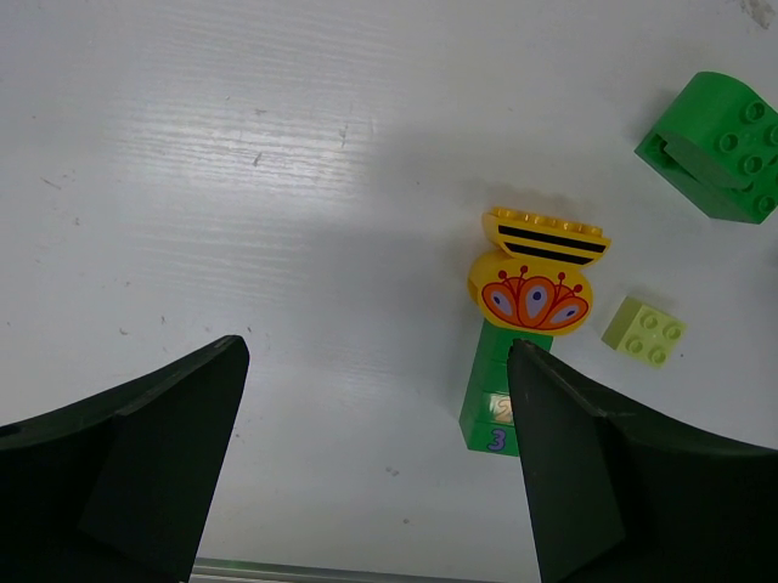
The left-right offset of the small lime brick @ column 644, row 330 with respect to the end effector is 15.4 centimeters to the right.
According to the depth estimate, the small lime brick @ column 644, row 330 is 27.6 centimeters from the camera.
